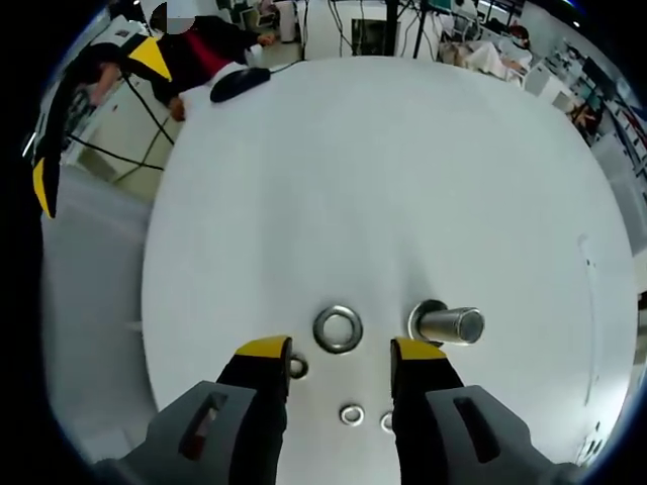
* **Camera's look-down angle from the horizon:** 69 deg
